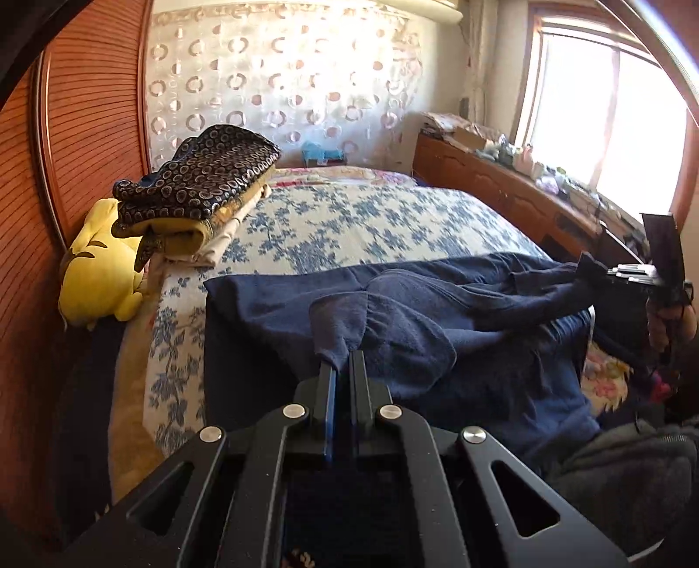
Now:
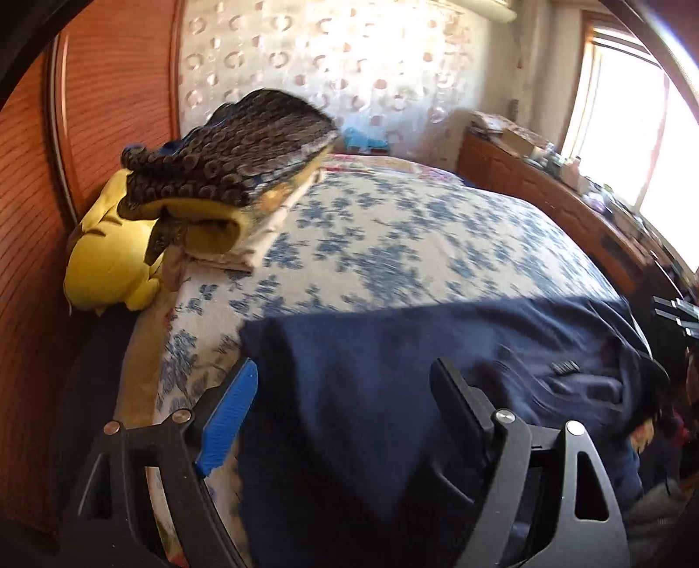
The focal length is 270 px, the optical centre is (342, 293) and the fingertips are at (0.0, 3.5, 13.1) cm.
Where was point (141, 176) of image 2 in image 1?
[130, 204]
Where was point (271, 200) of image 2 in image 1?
[224, 215]
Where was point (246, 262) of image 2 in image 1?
[209, 260]
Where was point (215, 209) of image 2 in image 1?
[185, 223]
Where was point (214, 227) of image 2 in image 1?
[185, 236]
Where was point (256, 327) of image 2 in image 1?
[215, 282]
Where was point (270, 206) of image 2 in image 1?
[223, 218]
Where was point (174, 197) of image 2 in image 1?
[156, 218]
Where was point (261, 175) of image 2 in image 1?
[215, 197]
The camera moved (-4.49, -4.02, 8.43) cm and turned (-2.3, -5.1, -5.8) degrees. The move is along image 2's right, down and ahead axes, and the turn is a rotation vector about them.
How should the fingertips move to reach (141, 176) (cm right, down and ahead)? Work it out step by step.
Same point in image 1: (130, 204)
Lens distortion: too large to triangulate
Estimated depth ~ 18.8 cm
Right of the camera ~ -19.4 cm
Down from the camera ~ -11.3 cm
From the fingertips = (right, down, depth) - fingertips = (-19.4, -11.3, 18.8) - (0.0, 3.5, 13.1) = (-19.4, -14.8, 5.7) cm
Between the fingers? no
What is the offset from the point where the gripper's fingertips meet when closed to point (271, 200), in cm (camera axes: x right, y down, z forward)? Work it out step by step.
Same point in image 1: (224, 215)
Lens distortion: too large to triangulate
Estimated depth ~ 22.6 cm
Right of the camera ~ -6.3 cm
Down from the camera ~ -8.3 cm
From the fingertips = (right, down, depth) - fingertips = (-6.3, -8.3, 22.6) - (0.0, 3.5, 13.1) = (-6.3, -11.8, 9.5) cm
Between the fingers? no
